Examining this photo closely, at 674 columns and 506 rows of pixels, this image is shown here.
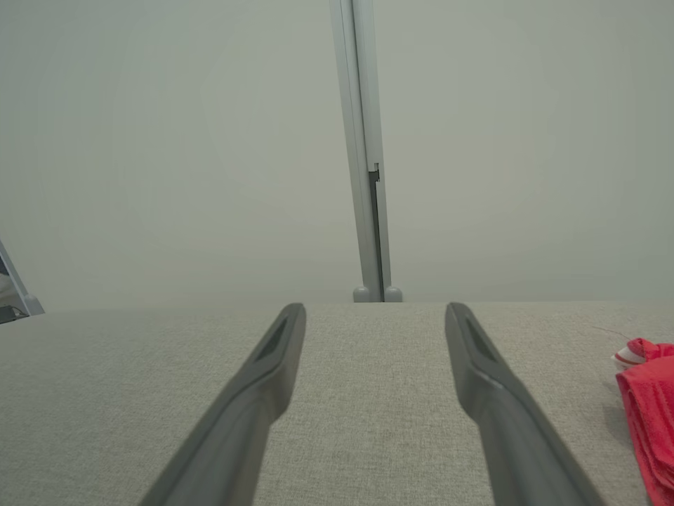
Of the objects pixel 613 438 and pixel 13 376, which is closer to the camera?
pixel 613 438

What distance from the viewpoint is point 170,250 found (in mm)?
854

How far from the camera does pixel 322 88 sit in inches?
25.60

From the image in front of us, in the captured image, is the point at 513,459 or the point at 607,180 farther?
the point at 607,180

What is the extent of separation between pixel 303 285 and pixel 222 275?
19.8 cm

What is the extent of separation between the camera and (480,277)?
2.267 feet

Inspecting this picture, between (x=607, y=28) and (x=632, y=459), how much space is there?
0.62 metres

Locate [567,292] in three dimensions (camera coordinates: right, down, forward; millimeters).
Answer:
(464, 77, 655)

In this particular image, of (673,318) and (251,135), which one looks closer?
(673,318)

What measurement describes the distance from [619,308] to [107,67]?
3.119 feet

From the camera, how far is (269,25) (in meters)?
0.64

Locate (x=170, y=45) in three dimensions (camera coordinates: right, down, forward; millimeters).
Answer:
(-306, -381, 688)

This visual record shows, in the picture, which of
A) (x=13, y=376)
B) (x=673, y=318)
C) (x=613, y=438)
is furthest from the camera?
(x=13, y=376)

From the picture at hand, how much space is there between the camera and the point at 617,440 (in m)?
0.19

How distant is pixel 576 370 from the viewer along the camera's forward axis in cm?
26.2

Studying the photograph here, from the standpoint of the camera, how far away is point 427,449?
0.21m

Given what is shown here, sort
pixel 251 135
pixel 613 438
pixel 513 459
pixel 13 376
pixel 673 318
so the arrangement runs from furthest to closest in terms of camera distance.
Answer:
pixel 251 135
pixel 13 376
pixel 673 318
pixel 613 438
pixel 513 459

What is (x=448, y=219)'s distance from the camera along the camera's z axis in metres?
0.67

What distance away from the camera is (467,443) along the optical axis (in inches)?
8.20

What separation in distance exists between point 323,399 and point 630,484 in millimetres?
202

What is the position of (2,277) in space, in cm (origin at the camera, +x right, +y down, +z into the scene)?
(-147.8, 10.9, 160.6)

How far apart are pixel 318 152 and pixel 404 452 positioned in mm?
582

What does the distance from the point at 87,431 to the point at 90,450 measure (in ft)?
0.08
